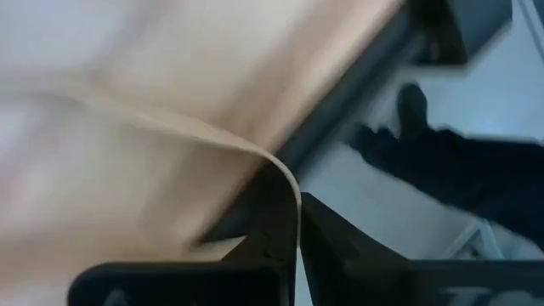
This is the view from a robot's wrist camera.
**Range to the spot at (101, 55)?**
8.4 centimetres

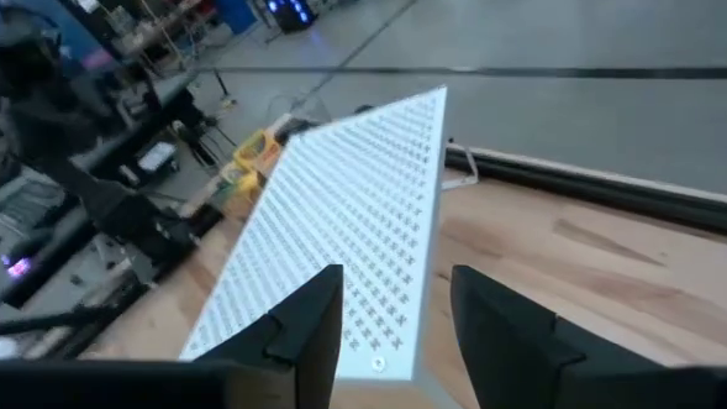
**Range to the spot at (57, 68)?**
38.1 centimetres

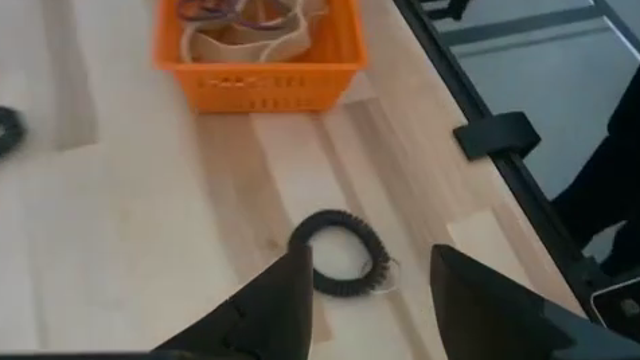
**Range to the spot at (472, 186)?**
28.2 centimetres

